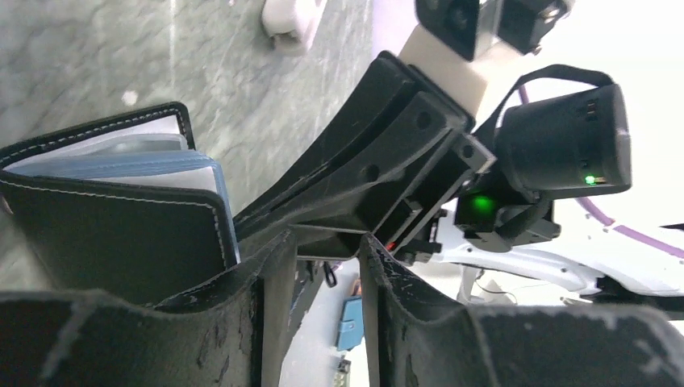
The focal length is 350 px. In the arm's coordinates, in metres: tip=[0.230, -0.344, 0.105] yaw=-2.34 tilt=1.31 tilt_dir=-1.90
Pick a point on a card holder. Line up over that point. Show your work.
Card holder: pixel (112, 189)
Spot straight below the gripper: (254, 223)
Gap right in the image ≈ -0.053 m
Gap up in the image ≈ 0.039 m
Image right, in the arm's axes = (cos(yaw), sin(yaw)) = (cos(-2.34), sin(-2.34)) = (-0.696, -0.718)
Image up, in the arm's axes = (-sin(yaw), cos(yaw)) = (0.718, -0.696)
Move = gap right · image right + gap up · image up = -0.053 · (-0.696, -0.718) + 0.039 · (0.718, -0.696) = (0.065, 0.011) m
New position = tip + move = (0.230, -0.344) + (0.065, 0.011) = (0.295, -0.333) m
Length of the move = √(0.065² + 0.011²) = 0.066 m
Lined up already (within 0.02 m)? 0.066 ≥ 0.02, so no
